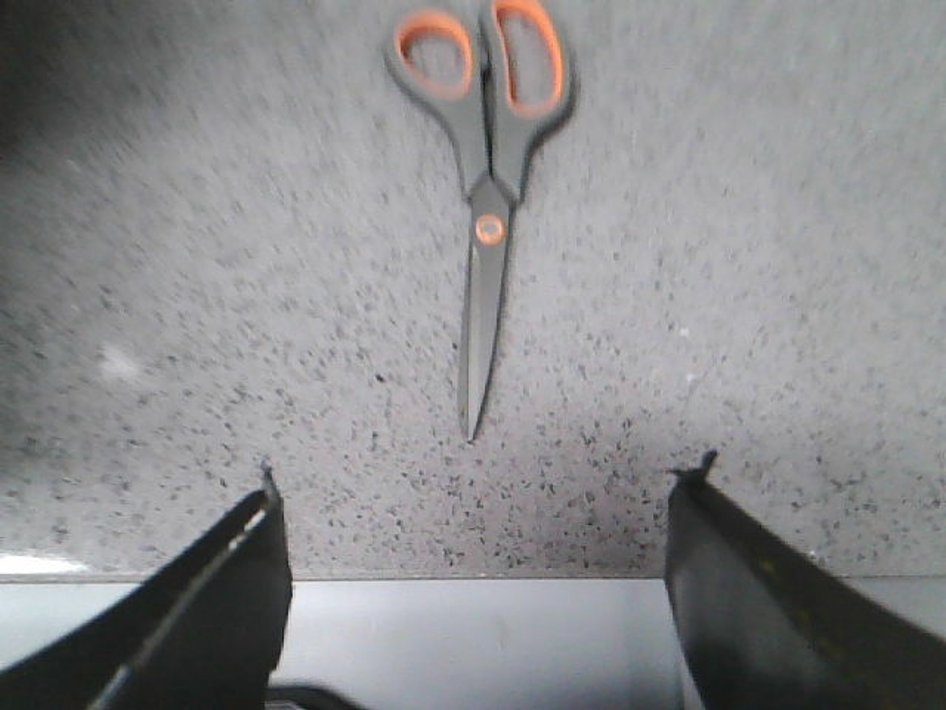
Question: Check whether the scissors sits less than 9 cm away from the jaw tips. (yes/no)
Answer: no

